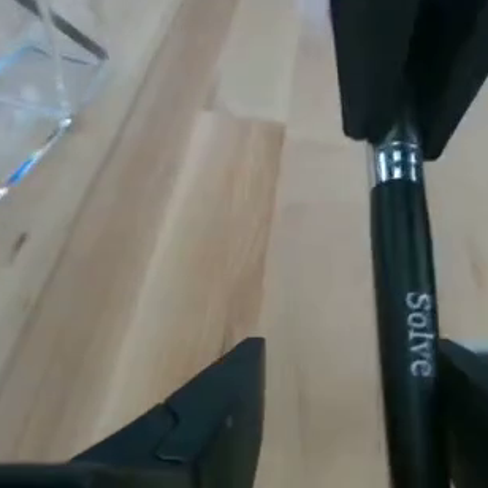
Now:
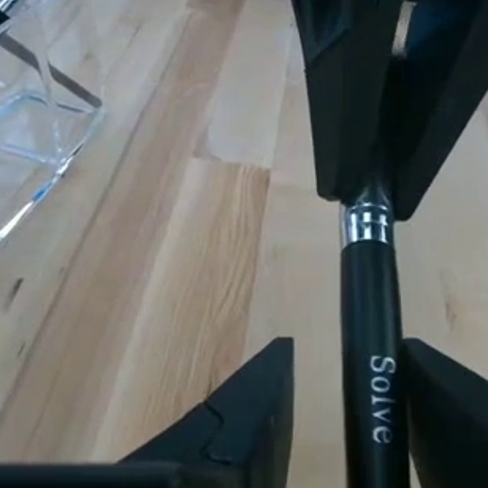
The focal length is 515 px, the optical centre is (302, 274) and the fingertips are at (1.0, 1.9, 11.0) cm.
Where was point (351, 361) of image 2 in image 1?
[385, 298]
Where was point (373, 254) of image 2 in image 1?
[404, 193]
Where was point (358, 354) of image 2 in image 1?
[392, 290]
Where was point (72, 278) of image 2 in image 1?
[78, 232]
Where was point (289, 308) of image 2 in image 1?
[306, 265]
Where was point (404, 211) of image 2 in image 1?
[434, 150]
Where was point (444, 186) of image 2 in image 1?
[467, 140]
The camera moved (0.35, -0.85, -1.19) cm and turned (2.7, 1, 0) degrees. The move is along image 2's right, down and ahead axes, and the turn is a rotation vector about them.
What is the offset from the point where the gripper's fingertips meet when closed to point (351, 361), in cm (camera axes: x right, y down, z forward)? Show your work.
Match in image 1: (385, 298)
Lens distortion: small
Corrected for the turn = (385, 298) rotated by (-2.7, -1, 0) degrees = (376, 322)
Parallax in y = 322 - 361 = -39 px
Pixels from centre = 322 - 274 = 48 px
Depth = (focal length * move down - pixels from centre * move ahead) / parallax = (515 * (-0.85) - 48 * (-1.19)) / (-39) = (-437.75 - (-57.12)) / (-39) = -380.63 / (-39) = 9.8 cm
Right of the camera = (x - centre x) * depth / focal length = (351 - 302) * 9.8 / 515 = 0.9 cm
Down from the camera = (y - centre y) * depth / focal length = (361 - 274) * 9.8 / 515 = 1.7 cm
From the fingertips = (right, down, depth) - fingertips = (0.9, 1.7, 9.8) - (1.0, 1.9, 11.0) = (-0.1, -0.2, -1.2) cm
Would closing now pinch that exact spot? yes
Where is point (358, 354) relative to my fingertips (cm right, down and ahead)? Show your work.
Match in image 1: (392, 290)
Lens distortion: small
Corrected for the turn = (392, 290) rotated by (-2.7, -1, 0) degrees = (383, 314)
Parallax in y = 314 - 354 = -40 px
Pixels from centre = 314 - 274 = 40 px
Depth = (focal length * move down - pixels from centre * move ahead) / parallax = (515 * (-0.85) - 40 * (-1.19)) / (-40) = (-437.75 - (-47.6)) / (-40) = -390.15 / (-40) = 9.8 cm
Right of the camera = (x - centre x) * depth / focal length = (358 - 302) * 9.8 / 515 = 1.1 cm
Down from the camera = (y - centre y) * depth / focal length = (354 - 274) * 9.8 / 515 = 1.5 cm
From the fingertips = (right, down, depth) - fingertips = (1.1, 1.5, 9.8) - (1.0, 1.9, 11.0) = (0.1, -0.4, -1.2) cm
Would closing now pinch that exact spot? yes
